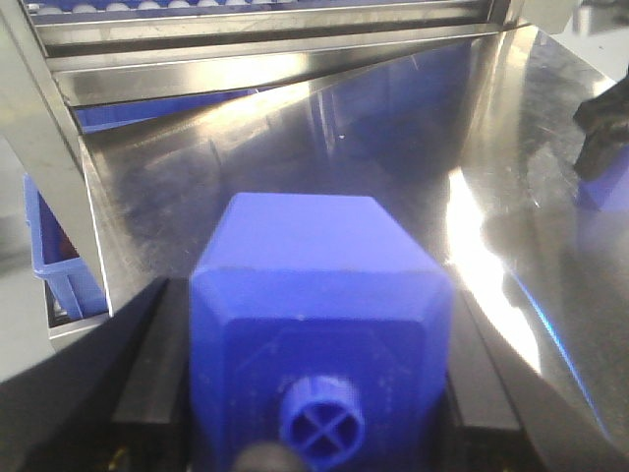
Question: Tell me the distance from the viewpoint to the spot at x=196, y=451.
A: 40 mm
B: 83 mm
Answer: B

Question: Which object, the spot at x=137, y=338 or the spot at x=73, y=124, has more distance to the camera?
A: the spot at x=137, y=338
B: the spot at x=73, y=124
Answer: B

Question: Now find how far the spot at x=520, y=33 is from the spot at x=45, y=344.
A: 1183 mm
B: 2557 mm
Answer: A

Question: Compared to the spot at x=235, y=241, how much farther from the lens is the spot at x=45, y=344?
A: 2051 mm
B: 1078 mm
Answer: B

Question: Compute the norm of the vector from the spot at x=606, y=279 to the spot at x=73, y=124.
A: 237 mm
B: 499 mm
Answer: B

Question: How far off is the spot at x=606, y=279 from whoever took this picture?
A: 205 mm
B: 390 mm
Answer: B

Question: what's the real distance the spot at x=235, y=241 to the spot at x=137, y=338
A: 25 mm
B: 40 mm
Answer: A

